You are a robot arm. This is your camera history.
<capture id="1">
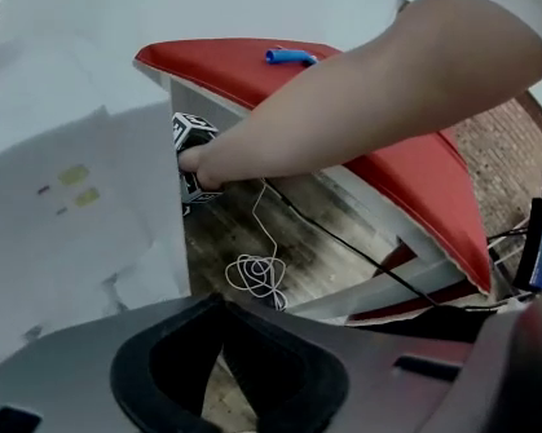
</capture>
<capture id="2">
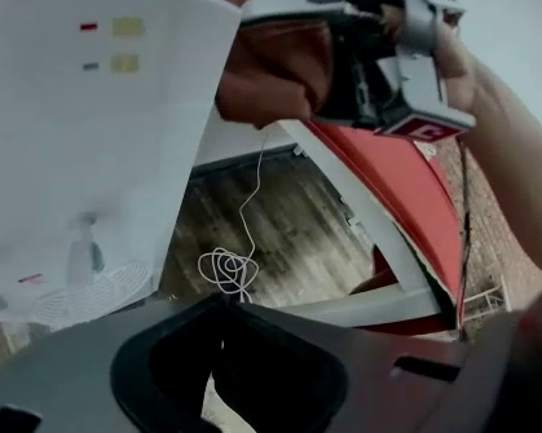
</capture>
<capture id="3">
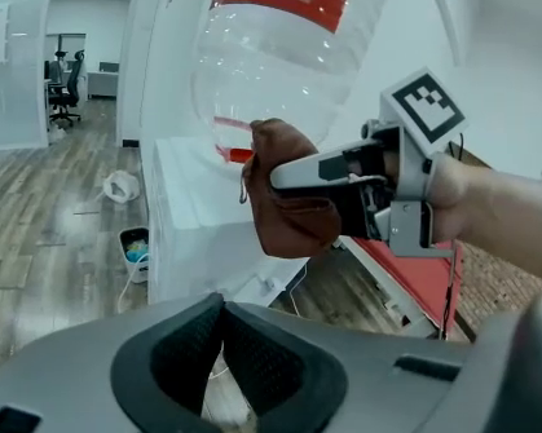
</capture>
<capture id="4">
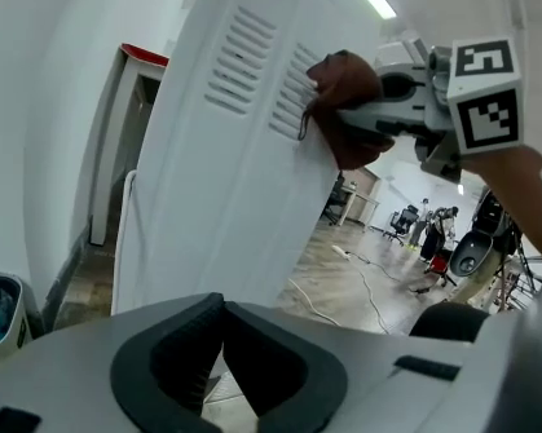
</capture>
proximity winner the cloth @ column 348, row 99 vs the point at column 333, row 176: The cloth @ column 348, row 99
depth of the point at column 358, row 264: 1797 millimeters
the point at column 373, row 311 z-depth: 1086 millimeters
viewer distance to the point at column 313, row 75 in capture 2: 126 millimeters
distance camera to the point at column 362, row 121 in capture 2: 175 millimeters
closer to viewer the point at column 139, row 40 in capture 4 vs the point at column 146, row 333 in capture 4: The point at column 146, row 333 in capture 4
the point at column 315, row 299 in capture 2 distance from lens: 1032 millimeters
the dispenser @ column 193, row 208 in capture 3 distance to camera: 203 millimeters
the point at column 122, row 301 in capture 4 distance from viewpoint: 200 millimeters
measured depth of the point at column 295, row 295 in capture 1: 899 millimeters
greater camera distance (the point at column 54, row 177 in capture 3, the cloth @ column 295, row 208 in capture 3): The point at column 54, row 177 in capture 3
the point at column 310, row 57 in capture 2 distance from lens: 118 millimeters
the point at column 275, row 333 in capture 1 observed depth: 74 millimeters
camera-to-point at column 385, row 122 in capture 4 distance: 188 millimeters
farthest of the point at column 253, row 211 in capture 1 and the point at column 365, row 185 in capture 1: The point at column 253, row 211 in capture 1
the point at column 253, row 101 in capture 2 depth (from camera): 133 millimeters
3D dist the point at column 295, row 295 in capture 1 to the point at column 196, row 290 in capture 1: 448 millimeters
